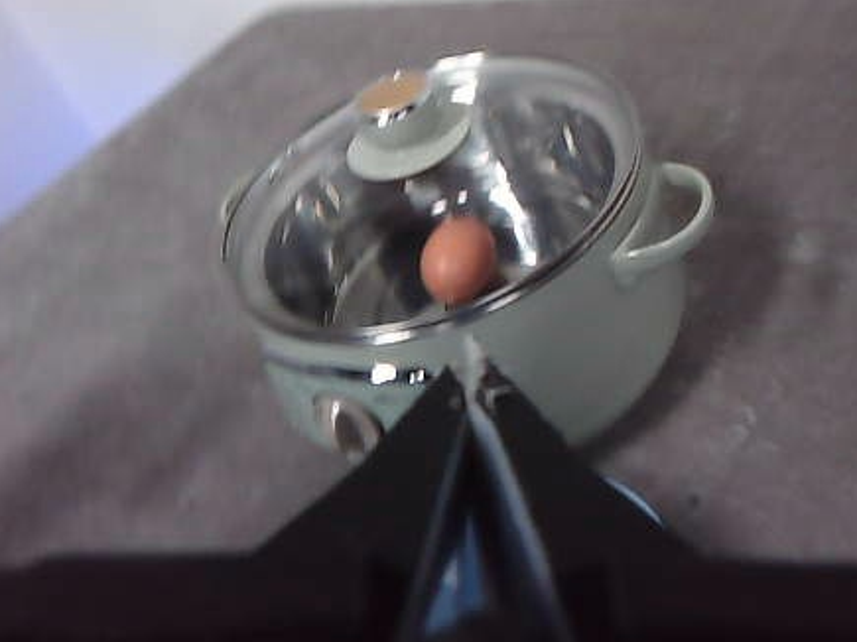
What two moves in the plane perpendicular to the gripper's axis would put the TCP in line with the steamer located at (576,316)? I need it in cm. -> Go 5.0 cm right and 12.5 cm down.
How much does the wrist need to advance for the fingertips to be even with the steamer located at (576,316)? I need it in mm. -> Approximately 258 mm.
